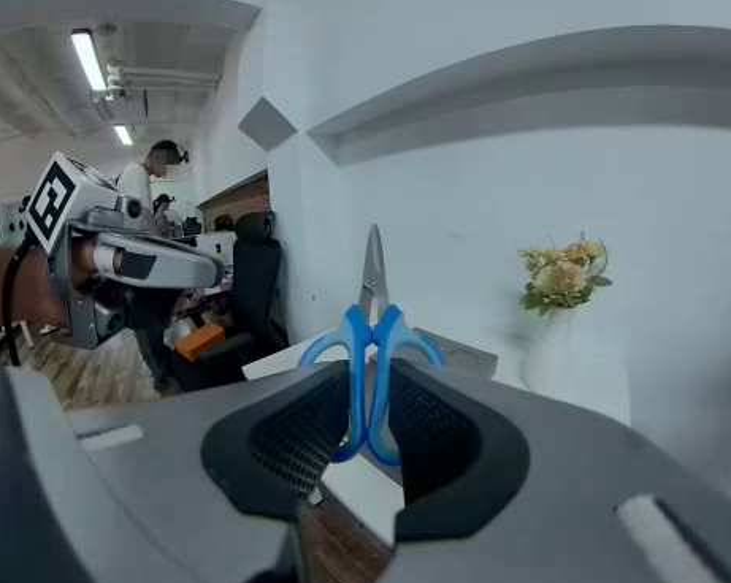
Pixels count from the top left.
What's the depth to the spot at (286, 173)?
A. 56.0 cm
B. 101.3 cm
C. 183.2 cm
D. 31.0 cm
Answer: B. 101.3 cm
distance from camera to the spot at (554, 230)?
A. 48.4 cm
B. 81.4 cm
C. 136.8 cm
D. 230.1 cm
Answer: A. 48.4 cm
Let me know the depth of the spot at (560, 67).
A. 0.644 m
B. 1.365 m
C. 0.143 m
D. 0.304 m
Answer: D. 0.304 m
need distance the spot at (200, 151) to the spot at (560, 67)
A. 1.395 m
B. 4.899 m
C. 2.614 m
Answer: B. 4.899 m
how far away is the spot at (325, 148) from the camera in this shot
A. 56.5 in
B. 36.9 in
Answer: B. 36.9 in
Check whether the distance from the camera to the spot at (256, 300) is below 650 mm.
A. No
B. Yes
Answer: A. No
